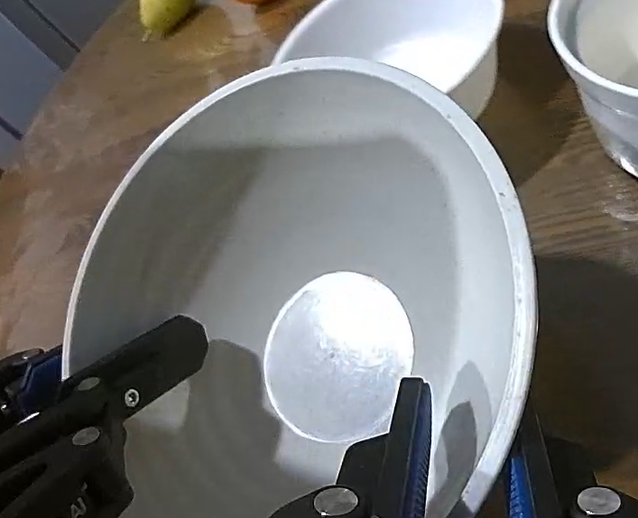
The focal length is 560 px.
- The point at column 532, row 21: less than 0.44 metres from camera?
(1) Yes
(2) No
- (1)
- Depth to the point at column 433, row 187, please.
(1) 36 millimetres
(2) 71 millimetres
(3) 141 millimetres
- (3)
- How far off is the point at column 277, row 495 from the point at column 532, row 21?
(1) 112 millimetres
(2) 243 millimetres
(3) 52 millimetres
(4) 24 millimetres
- (2)
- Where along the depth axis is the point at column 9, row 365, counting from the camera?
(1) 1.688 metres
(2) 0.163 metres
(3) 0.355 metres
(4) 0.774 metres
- (2)
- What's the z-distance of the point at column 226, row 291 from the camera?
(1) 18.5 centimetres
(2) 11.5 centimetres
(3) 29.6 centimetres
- (1)
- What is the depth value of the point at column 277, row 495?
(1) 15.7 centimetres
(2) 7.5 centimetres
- (1)
